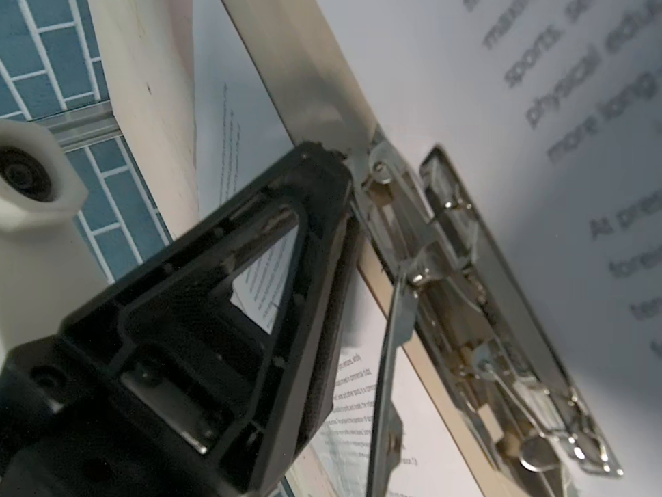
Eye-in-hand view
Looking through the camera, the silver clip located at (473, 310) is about 104 millimetres away.
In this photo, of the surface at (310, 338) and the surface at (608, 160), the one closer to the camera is the surface at (608, 160).
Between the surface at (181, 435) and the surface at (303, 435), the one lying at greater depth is the surface at (303, 435).
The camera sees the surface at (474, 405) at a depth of 116 millimetres.
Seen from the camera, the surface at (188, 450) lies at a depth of 100 millimetres.
